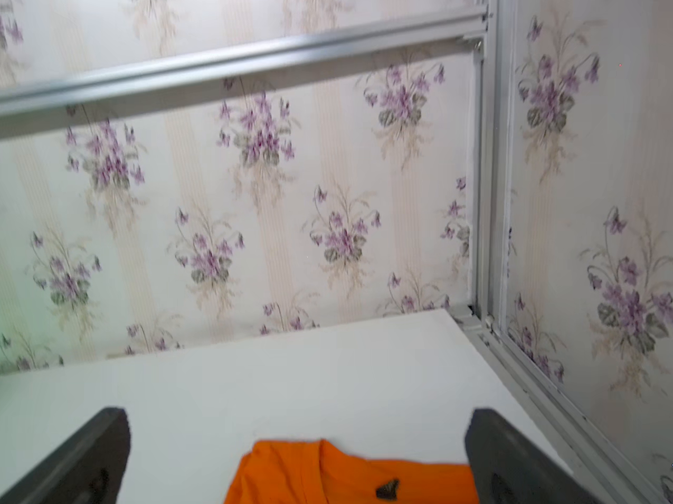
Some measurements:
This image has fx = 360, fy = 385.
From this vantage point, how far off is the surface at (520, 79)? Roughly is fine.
approx. 49 centimetres
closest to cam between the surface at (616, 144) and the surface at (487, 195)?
the surface at (616, 144)
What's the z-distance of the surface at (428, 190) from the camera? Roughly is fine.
approx. 57 centimetres
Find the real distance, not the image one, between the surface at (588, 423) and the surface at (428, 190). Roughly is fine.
approx. 33 centimetres
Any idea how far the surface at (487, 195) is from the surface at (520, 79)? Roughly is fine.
approx. 15 centimetres
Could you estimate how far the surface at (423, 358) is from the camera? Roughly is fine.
approx. 50 centimetres
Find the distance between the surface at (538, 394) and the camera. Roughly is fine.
approx. 48 centimetres
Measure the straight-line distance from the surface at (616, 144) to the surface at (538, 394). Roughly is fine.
approx. 28 centimetres
